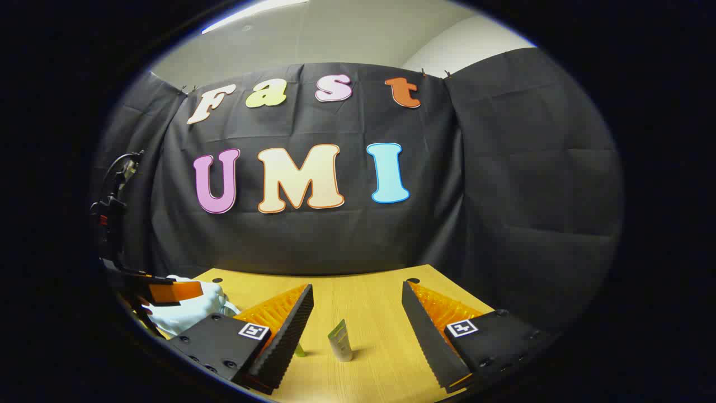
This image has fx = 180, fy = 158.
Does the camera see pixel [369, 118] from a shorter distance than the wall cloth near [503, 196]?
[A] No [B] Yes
A
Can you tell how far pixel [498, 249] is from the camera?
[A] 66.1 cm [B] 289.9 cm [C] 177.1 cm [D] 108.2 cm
A
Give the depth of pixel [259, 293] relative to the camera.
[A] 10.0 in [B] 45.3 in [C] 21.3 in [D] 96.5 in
C
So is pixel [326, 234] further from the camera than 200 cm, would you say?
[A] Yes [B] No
B
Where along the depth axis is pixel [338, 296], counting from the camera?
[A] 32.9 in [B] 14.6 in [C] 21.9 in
C
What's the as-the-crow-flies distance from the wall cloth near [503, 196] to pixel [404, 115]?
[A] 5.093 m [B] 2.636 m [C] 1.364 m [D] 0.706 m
D
